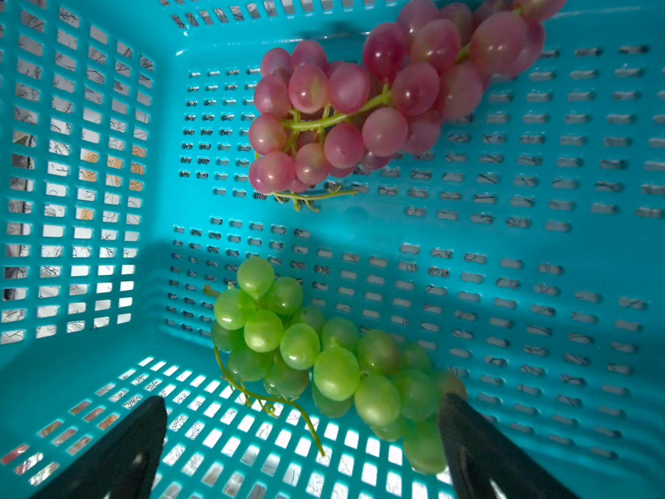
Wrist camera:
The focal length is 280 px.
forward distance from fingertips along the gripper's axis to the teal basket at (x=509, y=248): 70 millimetres
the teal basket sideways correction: 110 millimetres right
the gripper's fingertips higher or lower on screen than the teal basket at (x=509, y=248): lower
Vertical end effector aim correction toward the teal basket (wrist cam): up
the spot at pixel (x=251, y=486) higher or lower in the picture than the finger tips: lower
